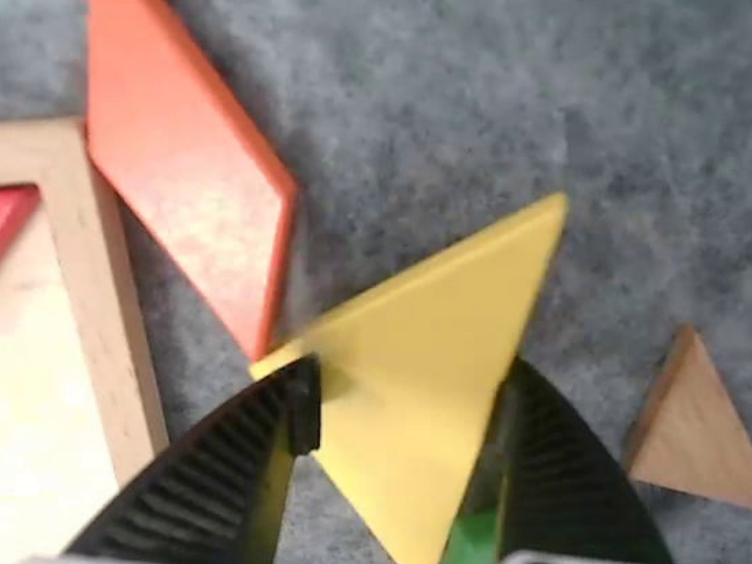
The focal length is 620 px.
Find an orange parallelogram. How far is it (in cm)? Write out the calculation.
Pixel: (188, 183)
Edges: (119, 194), (240, 105)
Apparent size = sqrt((240 - 119)^2 + (194 - 105)^2) = 150 px
True size: about 2.6 cm
Depth = focal length * true size / apparent size = 620 * 2.6 / 150 = 10.7 cm
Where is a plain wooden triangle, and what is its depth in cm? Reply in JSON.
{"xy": [693, 434], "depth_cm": 12.8}
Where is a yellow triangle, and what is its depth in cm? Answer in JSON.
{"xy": [421, 359], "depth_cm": 11.6}
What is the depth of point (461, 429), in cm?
12.1
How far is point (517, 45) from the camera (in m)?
0.103
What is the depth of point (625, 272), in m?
0.119
